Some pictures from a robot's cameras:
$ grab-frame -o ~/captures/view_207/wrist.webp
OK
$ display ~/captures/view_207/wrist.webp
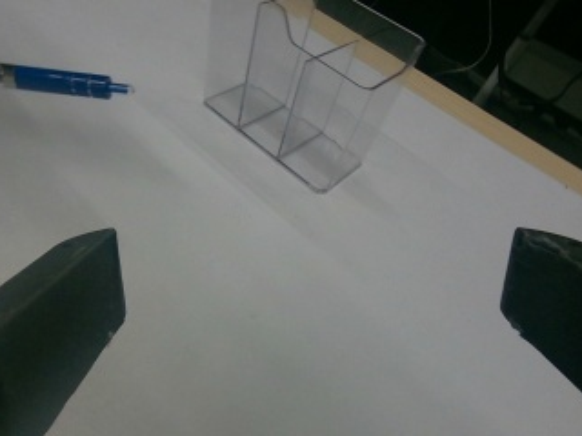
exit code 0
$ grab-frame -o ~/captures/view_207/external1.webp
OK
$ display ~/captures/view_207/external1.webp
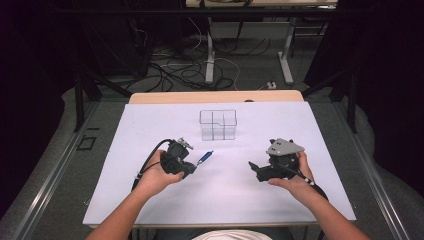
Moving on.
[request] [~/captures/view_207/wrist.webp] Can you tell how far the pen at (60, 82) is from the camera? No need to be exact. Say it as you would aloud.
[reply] one hundred eighty-seven millimetres
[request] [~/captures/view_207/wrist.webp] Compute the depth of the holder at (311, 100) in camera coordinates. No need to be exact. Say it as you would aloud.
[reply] two hundred thirty-eight millimetres
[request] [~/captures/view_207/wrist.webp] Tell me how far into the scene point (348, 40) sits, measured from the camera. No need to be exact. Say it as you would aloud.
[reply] two hundred sixty-three millimetres
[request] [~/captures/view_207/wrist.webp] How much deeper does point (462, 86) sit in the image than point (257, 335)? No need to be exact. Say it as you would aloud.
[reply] one thousand four hundred sixty-three millimetres
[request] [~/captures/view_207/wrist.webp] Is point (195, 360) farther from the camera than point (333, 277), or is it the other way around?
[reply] point (333, 277)
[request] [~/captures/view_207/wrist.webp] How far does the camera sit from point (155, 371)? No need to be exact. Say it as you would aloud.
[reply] one hundred eighty millimetres
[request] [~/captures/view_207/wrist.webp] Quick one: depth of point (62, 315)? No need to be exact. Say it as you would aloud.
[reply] sixty-five millimetres
